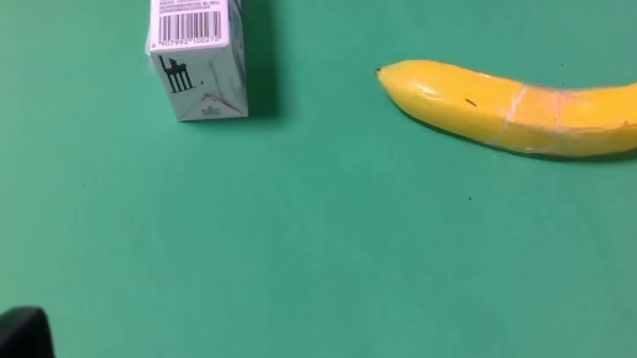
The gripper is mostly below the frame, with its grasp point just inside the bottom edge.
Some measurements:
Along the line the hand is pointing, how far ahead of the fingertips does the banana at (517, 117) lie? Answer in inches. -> 10.7 inches
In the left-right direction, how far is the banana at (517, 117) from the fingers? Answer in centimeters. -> Right by 9.5 centimeters
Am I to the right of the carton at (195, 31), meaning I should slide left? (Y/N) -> Y
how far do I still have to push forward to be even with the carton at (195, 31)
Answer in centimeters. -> 27.4 centimeters
